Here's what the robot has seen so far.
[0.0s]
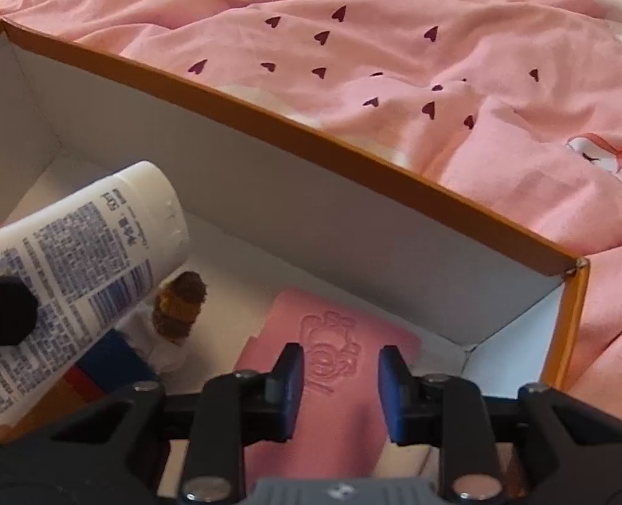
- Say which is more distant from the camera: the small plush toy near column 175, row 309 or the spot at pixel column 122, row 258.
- The small plush toy near column 175, row 309, I'd say.
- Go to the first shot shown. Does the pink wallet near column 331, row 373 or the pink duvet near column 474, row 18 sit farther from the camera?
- the pink duvet
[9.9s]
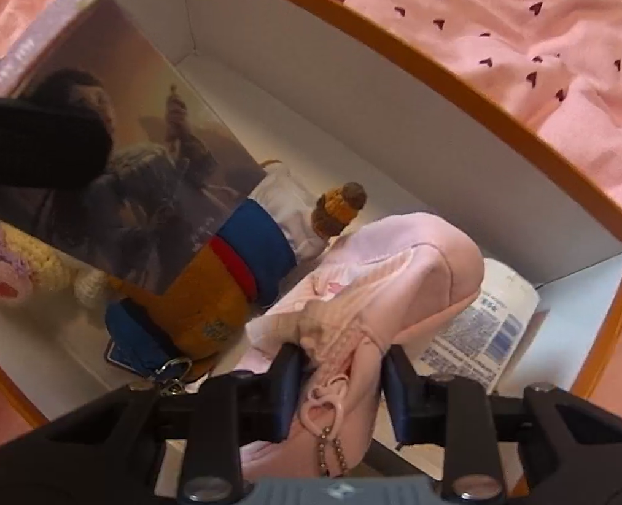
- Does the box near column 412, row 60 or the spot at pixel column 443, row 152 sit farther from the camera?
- Farther: the spot at pixel column 443, row 152
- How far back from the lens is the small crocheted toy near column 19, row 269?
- About 197 mm from the camera.
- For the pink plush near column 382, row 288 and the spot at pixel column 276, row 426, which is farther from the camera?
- That would be the pink plush near column 382, row 288.
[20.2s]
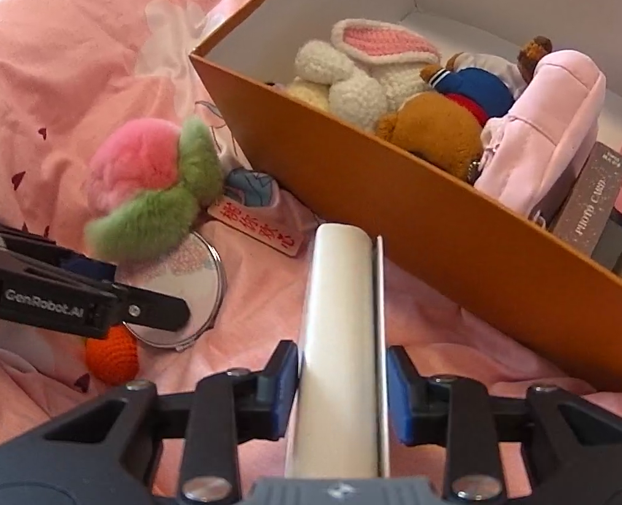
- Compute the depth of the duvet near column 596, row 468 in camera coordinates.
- Somewhere near 54 mm.
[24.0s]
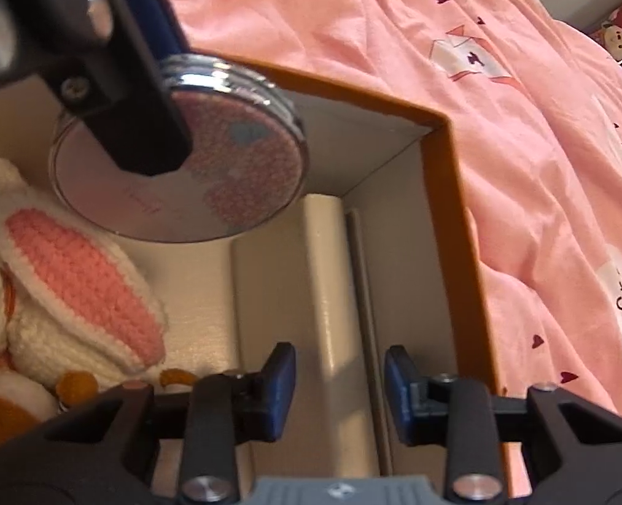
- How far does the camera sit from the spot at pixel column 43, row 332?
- I'd estimate 129 mm.
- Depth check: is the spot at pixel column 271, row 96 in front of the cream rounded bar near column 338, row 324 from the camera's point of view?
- yep
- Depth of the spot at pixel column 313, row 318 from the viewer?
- The depth is 174 mm.
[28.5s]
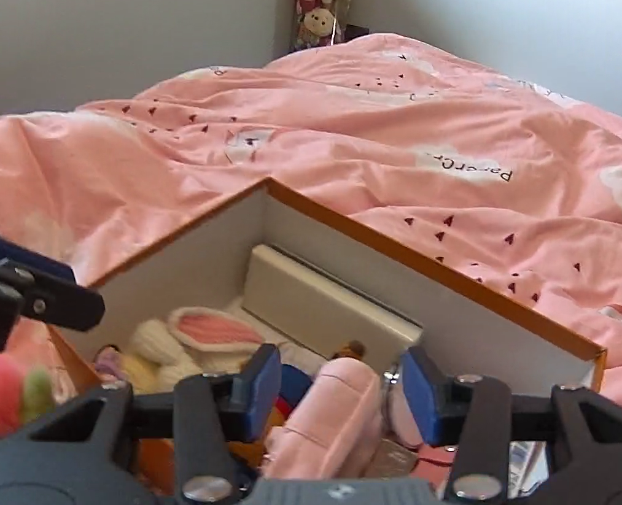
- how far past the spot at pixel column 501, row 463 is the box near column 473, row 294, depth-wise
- About 247 mm.
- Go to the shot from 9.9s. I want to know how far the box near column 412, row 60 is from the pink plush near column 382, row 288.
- roughly 111 mm
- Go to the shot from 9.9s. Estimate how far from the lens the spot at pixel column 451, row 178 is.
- It's roughly 241 mm from the lens.
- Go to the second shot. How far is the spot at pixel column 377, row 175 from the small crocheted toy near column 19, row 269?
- Roughly 218 mm in a straight line.
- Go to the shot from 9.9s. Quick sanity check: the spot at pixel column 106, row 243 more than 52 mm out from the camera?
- yep
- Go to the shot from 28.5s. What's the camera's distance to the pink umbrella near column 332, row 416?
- Roughly 247 mm from the viewpoint.
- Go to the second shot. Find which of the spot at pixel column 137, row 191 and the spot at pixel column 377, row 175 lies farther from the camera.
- My answer is the spot at pixel column 377, row 175.
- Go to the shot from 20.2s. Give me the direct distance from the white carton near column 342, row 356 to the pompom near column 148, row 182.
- About 173 mm.
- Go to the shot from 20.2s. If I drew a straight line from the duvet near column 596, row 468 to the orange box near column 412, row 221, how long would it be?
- Roughly 159 mm in a straight line.
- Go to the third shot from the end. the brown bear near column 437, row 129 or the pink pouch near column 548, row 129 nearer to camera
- That would be the pink pouch.
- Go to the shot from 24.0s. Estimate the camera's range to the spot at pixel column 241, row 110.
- It's 99 mm away.
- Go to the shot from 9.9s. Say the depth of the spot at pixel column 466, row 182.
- The spot at pixel column 466, row 182 sits about 235 mm away.
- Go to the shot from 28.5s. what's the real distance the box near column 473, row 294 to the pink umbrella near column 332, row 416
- Looks like 135 mm.
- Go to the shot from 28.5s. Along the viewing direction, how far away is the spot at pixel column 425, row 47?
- The camera is 1201 mm from the spot at pixel column 425, row 47.
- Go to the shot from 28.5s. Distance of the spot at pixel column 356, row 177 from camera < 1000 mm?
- yep
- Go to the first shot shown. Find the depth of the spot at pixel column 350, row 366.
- Around 210 mm.
